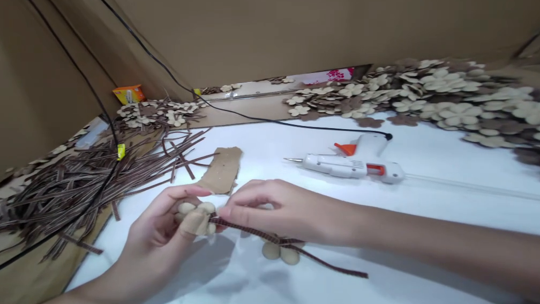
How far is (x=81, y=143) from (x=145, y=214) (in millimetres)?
444

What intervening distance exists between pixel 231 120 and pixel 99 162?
311 mm

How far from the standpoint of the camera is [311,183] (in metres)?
0.264

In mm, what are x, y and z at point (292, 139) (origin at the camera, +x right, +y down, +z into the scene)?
(40, -33, 350)

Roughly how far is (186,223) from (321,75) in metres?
0.622

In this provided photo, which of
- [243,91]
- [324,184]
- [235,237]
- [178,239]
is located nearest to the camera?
[178,239]

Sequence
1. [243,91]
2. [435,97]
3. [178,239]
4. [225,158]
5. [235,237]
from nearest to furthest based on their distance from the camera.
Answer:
1. [178,239]
2. [235,237]
3. [225,158]
4. [435,97]
5. [243,91]

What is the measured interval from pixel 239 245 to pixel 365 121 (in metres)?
0.358

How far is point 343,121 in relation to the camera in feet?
1.311

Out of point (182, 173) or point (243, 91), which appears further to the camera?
point (243, 91)

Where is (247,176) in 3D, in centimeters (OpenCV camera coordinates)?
(-3.7, 5.1, 27.4)

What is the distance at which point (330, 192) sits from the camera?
0.827 feet

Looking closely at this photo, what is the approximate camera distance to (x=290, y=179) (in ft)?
0.890

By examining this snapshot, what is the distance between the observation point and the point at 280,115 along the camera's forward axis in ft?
1.380

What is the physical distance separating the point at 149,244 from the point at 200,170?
17.1 cm

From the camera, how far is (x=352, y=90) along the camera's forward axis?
1.392 ft

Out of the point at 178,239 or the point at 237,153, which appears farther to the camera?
the point at 237,153

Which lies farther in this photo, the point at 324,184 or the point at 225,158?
the point at 225,158

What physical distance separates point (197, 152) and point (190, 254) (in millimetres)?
209

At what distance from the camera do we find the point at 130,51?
1.109ft

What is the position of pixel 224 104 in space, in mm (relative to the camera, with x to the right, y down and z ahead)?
(-134, -189, 481)

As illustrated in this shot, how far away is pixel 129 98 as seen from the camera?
0.406 meters

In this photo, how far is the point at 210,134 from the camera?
36.7 cm
